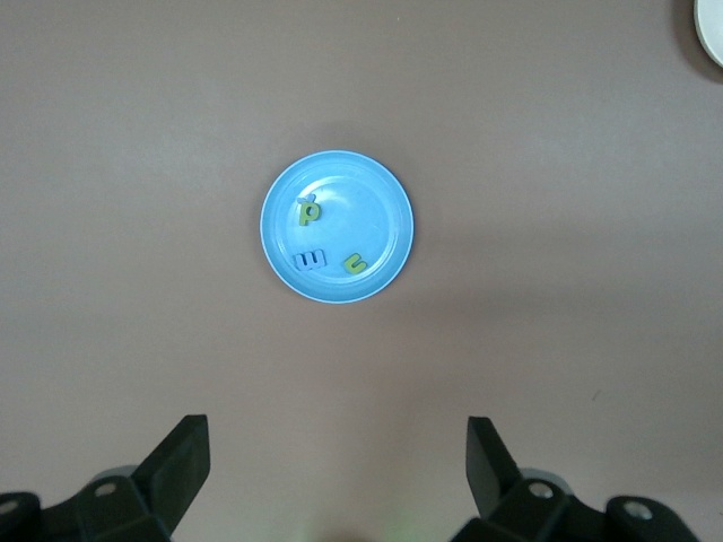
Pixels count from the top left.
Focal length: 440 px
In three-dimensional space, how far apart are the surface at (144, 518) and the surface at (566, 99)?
64.2 cm
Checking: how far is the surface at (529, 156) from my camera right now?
58.7 cm
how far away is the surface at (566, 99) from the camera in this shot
57.4 cm
